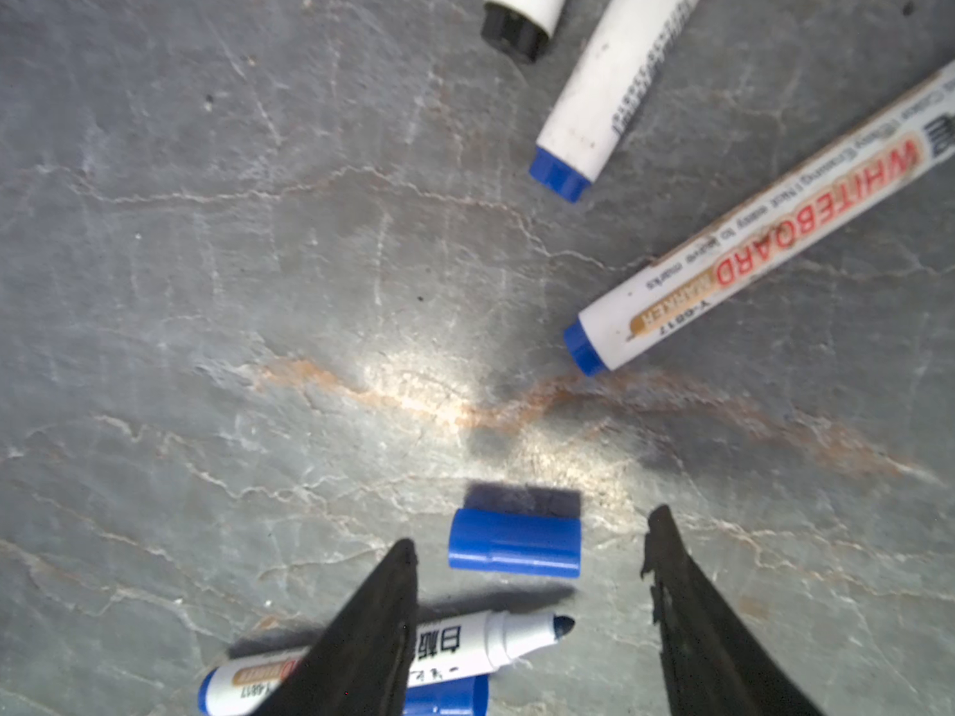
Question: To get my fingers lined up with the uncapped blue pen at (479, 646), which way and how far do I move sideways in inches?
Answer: 0.6in to the left

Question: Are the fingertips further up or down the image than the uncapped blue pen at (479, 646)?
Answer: up

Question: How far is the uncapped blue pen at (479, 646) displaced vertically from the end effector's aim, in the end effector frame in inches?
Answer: 1.8in down

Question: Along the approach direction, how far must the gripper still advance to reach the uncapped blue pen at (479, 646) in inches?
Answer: 0.3in

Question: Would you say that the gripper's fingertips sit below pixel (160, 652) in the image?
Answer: no

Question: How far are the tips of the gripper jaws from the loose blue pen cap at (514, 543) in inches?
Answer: 0.7in

